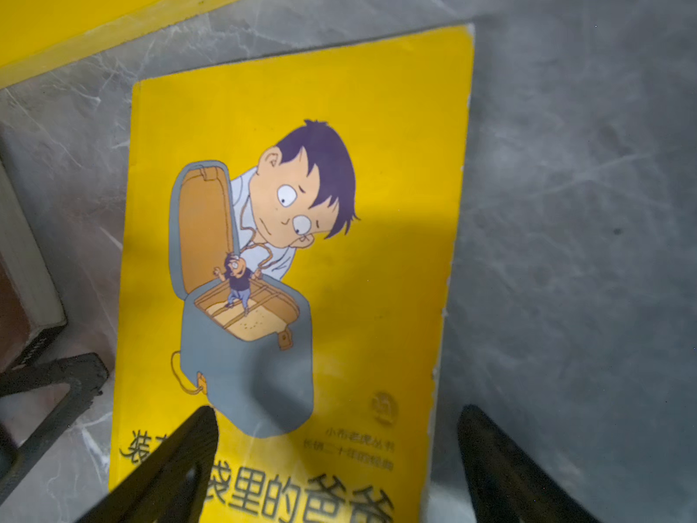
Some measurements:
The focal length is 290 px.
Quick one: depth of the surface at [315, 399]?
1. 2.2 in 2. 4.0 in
2
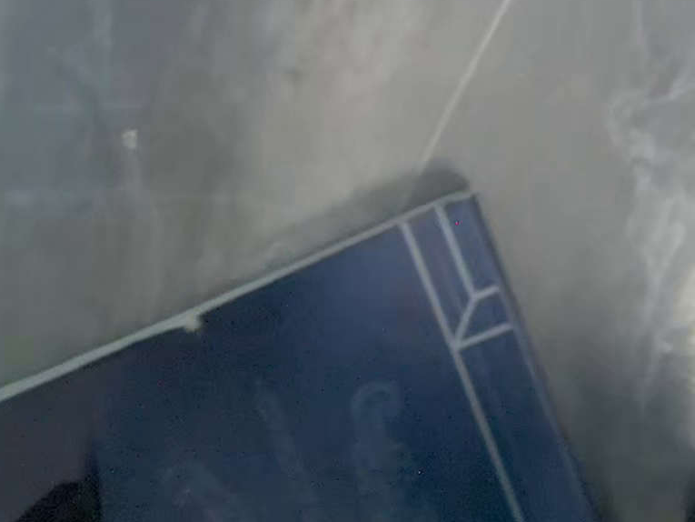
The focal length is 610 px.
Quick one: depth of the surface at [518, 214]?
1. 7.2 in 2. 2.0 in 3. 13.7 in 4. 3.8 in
4
